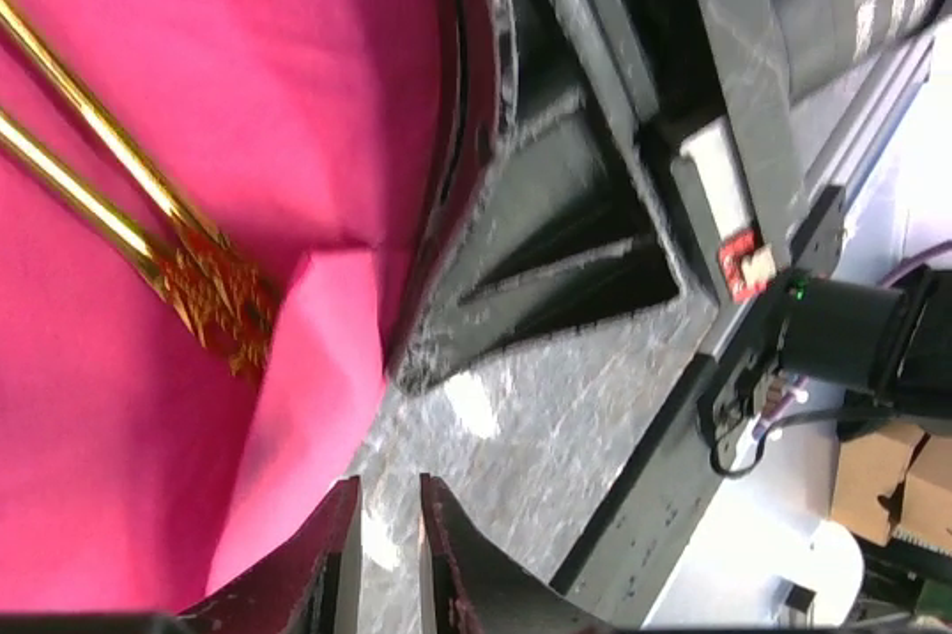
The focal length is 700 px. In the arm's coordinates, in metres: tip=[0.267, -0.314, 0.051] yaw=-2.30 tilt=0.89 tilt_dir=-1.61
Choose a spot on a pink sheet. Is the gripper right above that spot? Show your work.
Pink sheet: pixel (38, 447)
Going straight down, the gripper lands at: (289, 445)
Gap right in the picture ~ -0.056 m
Gap up in the picture ~ 0.014 m
Picture right, in the arm's axes = (cos(yaw), sin(yaw)) = (cos(-2.30), sin(-2.30)) = (-0.666, -0.746)
Picture up, in the arm's axes = (-sin(yaw), cos(yaw)) = (0.746, -0.666)
Move = gap right * picture right + gap up * picture up = -0.056 * (-0.666, -0.746) + 0.014 * (0.746, -0.666) = (0.048, 0.032) m
New position = tip + move = (0.267, -0.314) + (0.048, 0.032) = (0.315, -0.282) m
Distance to move = sqrt(0.048**2 + 0.032**2) = 0.058 m
Lined up (within 0.02 m)? 0.058 >= 0.02, so no
